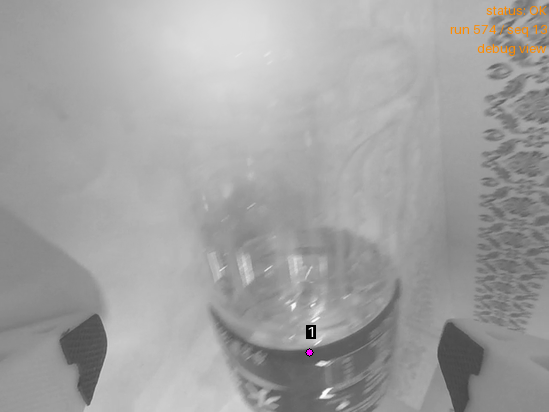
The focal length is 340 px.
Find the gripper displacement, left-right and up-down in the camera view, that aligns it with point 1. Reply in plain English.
Jog 1.0 centimetres to the right and 0.3 centimetres down.
